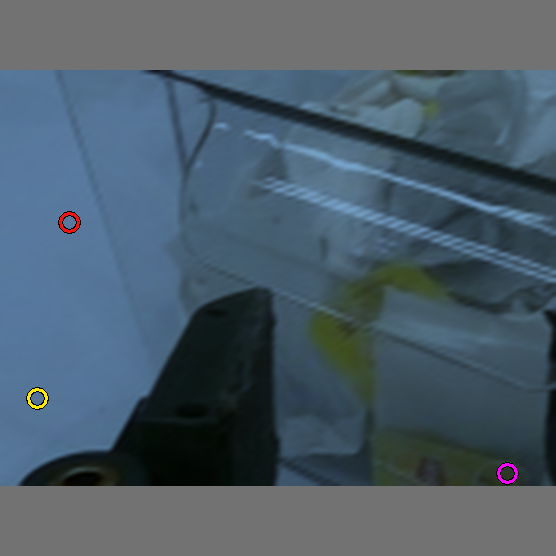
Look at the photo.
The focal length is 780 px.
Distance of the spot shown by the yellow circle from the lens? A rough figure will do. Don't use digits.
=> two hundred twenty-one millimetres
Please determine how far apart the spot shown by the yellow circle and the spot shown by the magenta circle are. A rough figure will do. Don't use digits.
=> one hundred thirty-seven millimetres
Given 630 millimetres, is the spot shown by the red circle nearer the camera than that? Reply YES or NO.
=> YES
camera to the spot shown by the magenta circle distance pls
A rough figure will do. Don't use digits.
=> one hundred thirty-six millimetres
